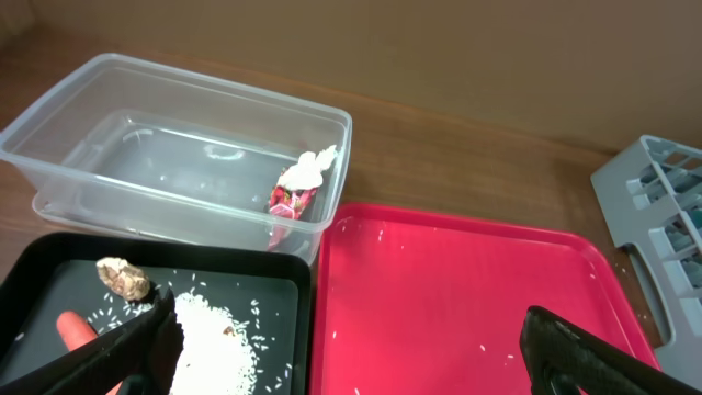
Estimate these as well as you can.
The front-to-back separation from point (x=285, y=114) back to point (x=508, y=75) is 14.5 cm.
